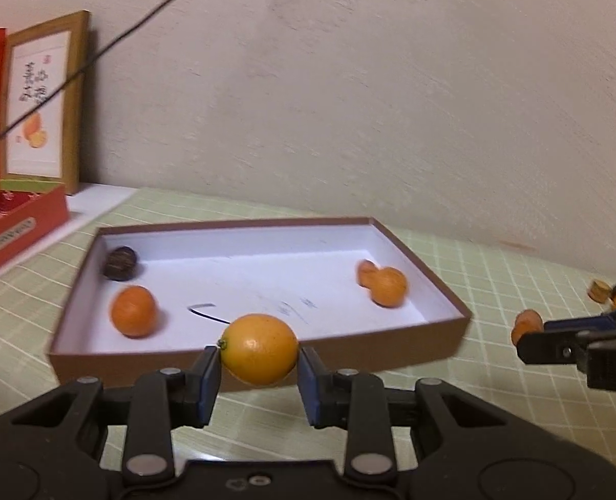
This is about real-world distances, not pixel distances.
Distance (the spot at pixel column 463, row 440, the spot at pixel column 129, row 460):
2.5 in.
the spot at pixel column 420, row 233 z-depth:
21.7 in.
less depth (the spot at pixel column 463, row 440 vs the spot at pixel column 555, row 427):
The spot at pixel column 463, row 440.
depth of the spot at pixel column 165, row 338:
11.7 in.
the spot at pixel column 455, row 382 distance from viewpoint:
11.2 in.
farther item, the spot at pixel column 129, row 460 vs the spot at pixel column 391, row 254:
The spot at pixel column 391, row 254.
